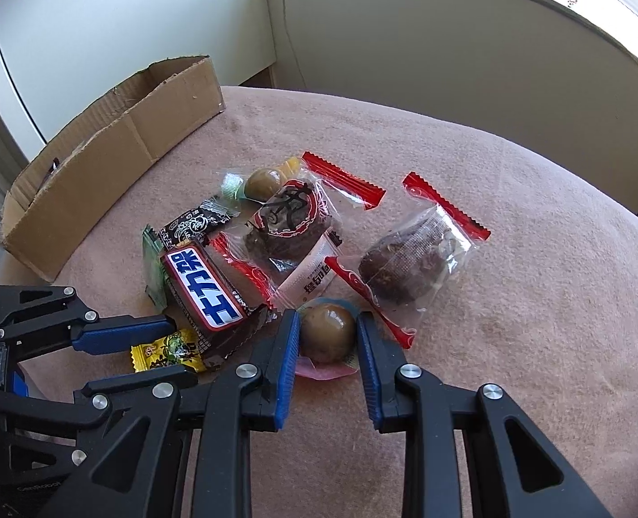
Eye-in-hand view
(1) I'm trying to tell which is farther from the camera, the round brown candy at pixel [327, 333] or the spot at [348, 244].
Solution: The spot at [348, 244]
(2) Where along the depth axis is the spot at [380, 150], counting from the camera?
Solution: Roughly 192 millimeters
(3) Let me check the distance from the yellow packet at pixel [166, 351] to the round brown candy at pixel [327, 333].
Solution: Roughly 81 millimeters
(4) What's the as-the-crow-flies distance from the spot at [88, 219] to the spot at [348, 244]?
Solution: Roughly 211 millimeters
